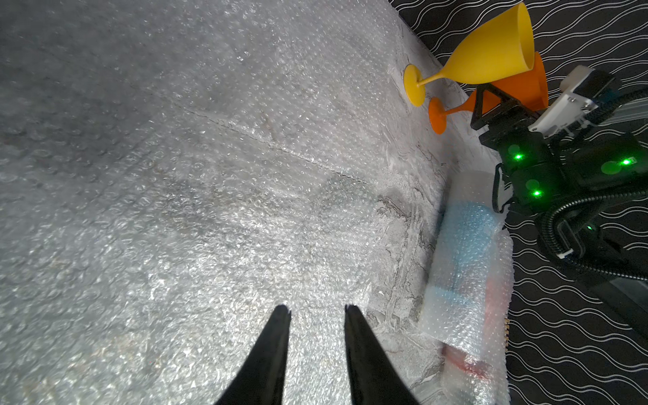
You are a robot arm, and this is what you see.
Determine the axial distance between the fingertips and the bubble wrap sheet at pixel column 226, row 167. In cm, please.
Approximately 14.6 cm.
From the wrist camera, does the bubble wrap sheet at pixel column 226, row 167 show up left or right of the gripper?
Looks like left.
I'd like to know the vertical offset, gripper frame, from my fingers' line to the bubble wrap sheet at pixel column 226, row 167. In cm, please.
Move 1.0 cm up.
